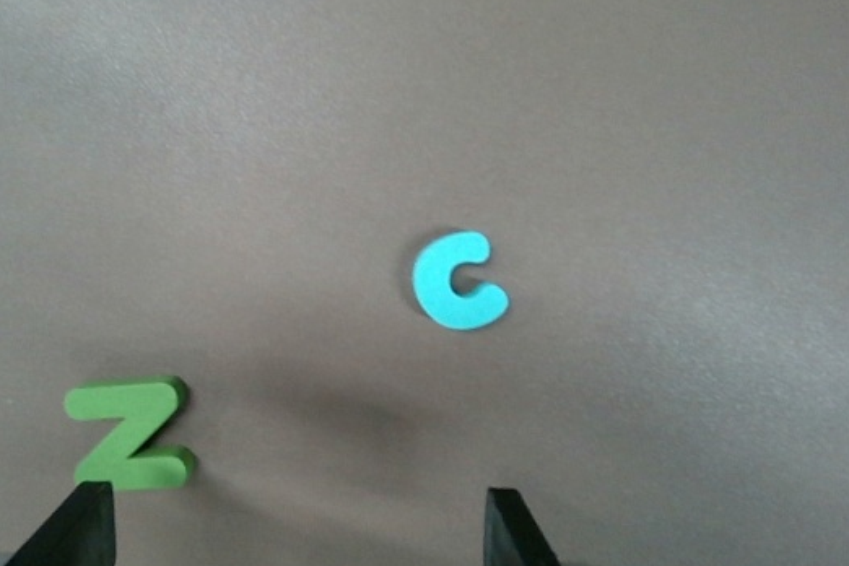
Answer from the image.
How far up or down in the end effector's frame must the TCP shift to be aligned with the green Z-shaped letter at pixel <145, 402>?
28mm up

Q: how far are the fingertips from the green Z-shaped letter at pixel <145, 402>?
51mm

